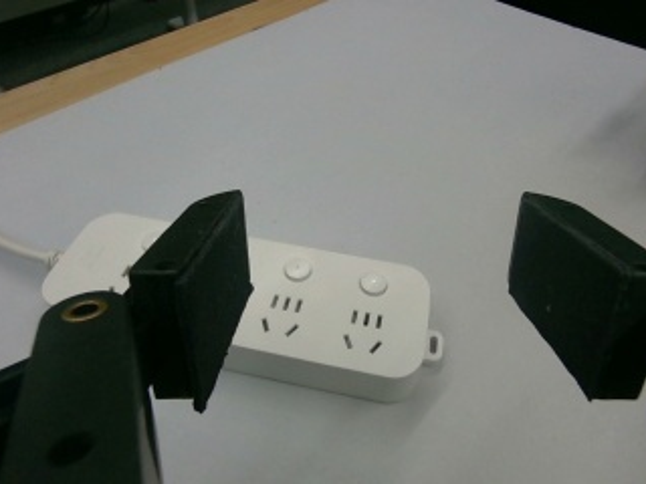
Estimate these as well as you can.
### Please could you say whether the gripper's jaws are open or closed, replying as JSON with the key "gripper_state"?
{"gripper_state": "open"}

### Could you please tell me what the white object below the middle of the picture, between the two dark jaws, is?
It is a white power strip with several outlets.

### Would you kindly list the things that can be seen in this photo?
In view are a white power strip with its cord, a pale tabletop surface, a light wooden edge, and the dark jaws of a gripper.

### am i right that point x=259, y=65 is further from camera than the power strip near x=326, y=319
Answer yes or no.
yes

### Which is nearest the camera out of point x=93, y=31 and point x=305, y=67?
point x=305, y=67

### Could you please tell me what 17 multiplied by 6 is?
17 multiplied by 6 is 102.

